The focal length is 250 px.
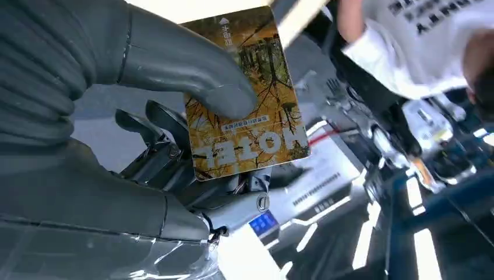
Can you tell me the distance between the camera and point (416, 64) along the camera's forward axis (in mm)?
686

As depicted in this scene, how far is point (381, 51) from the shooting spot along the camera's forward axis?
0.683 meters

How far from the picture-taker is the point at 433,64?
2.206 feet

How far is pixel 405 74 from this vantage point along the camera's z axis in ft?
2.294

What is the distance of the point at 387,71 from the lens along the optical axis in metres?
0.705
